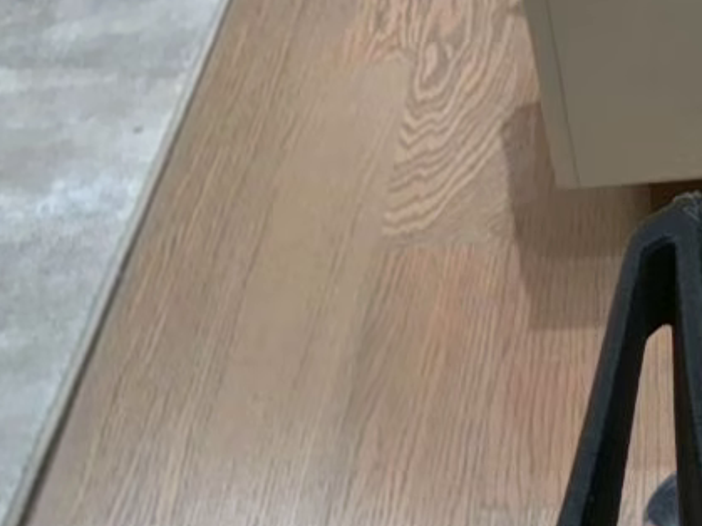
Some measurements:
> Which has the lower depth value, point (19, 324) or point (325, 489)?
point (325, 489)
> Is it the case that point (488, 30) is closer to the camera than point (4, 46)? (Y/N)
Y
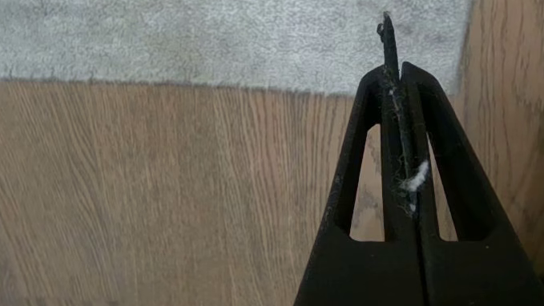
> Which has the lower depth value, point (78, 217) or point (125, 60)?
point (125, 60)
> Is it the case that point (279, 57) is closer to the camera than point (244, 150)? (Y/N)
Y
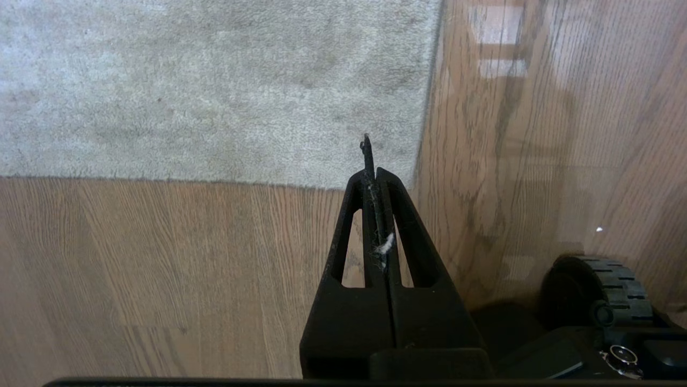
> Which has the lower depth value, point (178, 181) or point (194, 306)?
point (178, 181)
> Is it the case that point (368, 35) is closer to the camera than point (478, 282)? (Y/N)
Y
